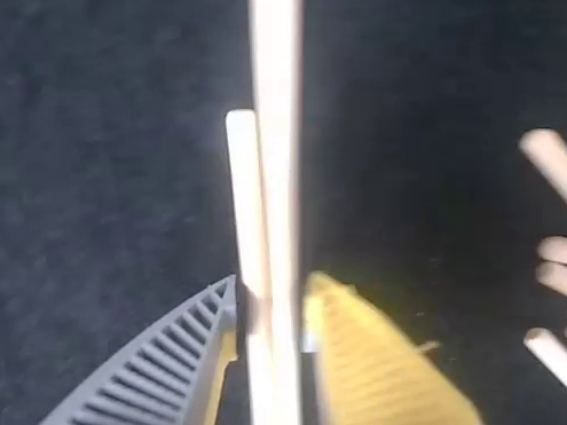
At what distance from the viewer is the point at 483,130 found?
103mm

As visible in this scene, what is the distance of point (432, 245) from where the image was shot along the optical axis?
11.2 cm

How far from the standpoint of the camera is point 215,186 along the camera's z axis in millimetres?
108

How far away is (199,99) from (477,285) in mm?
72

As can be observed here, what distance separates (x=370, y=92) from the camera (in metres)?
0.101

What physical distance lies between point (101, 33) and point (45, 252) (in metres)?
0.048

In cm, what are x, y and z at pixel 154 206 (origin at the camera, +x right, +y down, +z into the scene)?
(-2.7, -0.1, 11.0)

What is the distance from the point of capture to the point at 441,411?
85 millimetres

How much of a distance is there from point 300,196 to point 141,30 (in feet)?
0.144

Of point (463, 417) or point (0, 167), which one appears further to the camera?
point (0, 167)

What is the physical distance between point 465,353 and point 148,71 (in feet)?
0.306

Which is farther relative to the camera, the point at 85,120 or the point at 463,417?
the point at 85,120

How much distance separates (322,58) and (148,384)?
68 millimetres

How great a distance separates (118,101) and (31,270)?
0.143ft

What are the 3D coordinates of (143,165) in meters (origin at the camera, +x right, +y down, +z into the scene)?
(-0.028, -0.010, 0.107)

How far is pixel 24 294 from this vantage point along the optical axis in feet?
0.388

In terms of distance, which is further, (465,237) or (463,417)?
(465,237)

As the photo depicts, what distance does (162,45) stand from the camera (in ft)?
0.326

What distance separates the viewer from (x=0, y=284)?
0.385 ft

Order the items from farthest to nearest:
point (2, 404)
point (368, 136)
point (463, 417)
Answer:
point (2, 404) → point (368, 136) → point (463, 417)

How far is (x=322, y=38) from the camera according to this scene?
0.098m

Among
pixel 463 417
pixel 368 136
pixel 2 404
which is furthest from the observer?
pixel 2 404

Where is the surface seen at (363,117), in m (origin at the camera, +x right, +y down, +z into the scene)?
(0.016, -0.019, 0.103)
